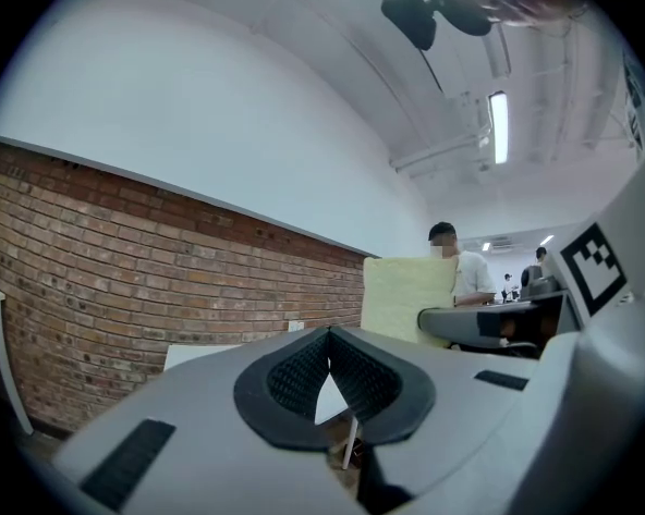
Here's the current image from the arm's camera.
How far away from the viewer does pixel (244, 187) sit in millimetres? 688 mm
At what distance from the camera does pixel (193, 310) appear in millimetres? 629 mm
Now find how far pixel (244, 187) is from pixel (425, 212). (in millimetres) 3388 mm
Work out whether pixel (425, 212) or pixel (341, 367) is the more distant one. pixel (425, 212)
Report the depth value at pixel (308, 241). (in millimetres) 1099 mm
